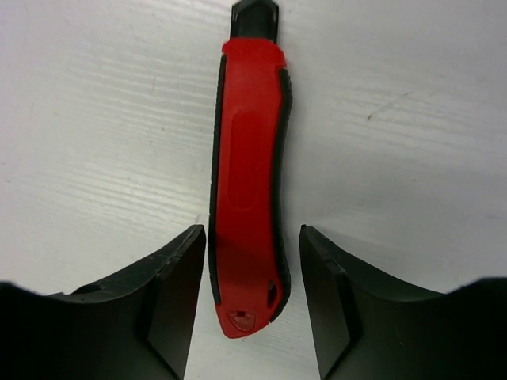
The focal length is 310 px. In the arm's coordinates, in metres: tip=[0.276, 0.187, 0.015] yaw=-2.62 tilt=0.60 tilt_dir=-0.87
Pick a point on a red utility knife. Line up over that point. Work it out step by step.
Red utility knife: pixel (248, 158)
Where the gripper would land: (250, 232)
Gap right in the picture ~ 0.000 m
Gap up in the picture ~ 0.037 m
Picture right, in the arm's axes = (cos(yaw), sin(yaw)) = (cos(-2.62), sin(-2.62)) = (-0.867, -0.498)
Picture up, in the arm's axes = (-sin(yaw), cos(yaw)) = (0.498, -0.867)
Move = gap right * picture right + gap up * picture up = 0.000 * (-0.867, -0.498) + 0.037 * (0.498, -0.867) = (0.018, -0.032) m
New position = tip + move = (0.276, 0.187) + (0.018, -0.032) = (0.294, 0.155) m
Distance to move = sqrt(0.018**2 + (-0.032)**2) = 0.037 m
Lined up before the move (within 0.02 m)? 0.037 >= 0.02, so no
